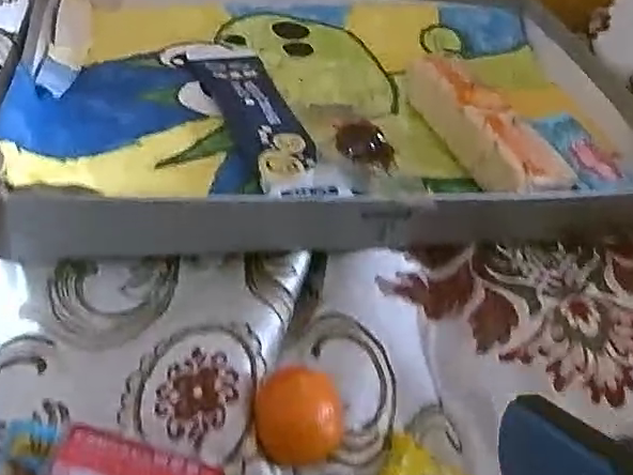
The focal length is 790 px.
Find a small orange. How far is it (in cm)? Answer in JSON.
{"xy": [296, 404], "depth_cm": 27.3}
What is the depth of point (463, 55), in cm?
52.8
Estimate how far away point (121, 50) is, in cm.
48.7
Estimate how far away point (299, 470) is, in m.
0.280
